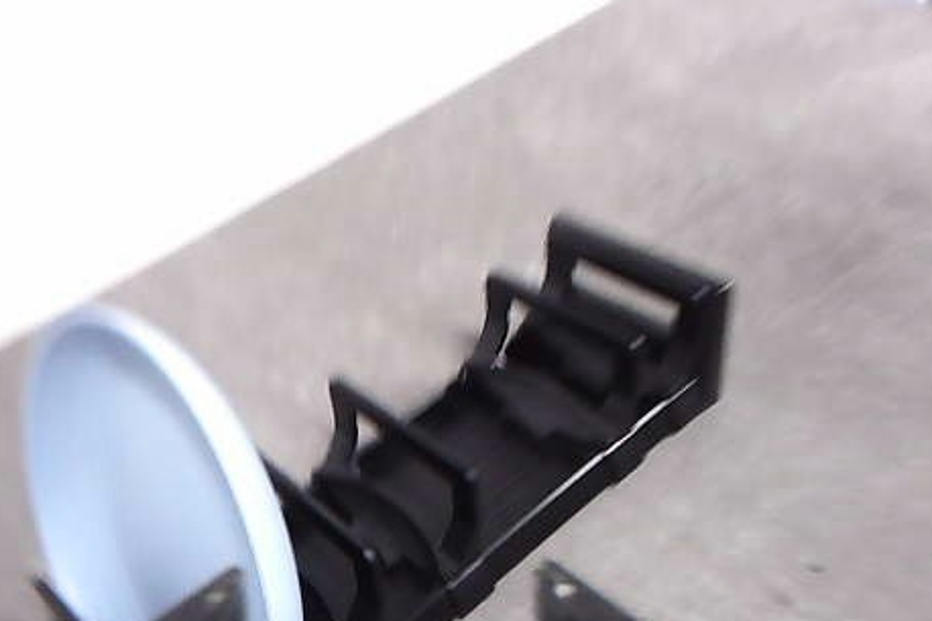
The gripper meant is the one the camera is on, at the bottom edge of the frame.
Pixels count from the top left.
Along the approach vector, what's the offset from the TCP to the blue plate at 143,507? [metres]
0.248 m
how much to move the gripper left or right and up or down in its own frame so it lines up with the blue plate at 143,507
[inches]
4.3 in to the left / 4.3 in down
